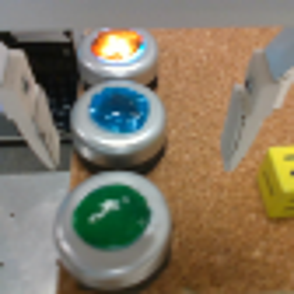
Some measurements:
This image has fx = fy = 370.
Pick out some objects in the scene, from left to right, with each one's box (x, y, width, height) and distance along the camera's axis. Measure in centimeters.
green button: [74, 186, 76, 62], 20.0 cm
blue button: [91, 88, 59, 45], 25.2 cm
yellow cube: [259, 147, 35, 70], 23.6 cm

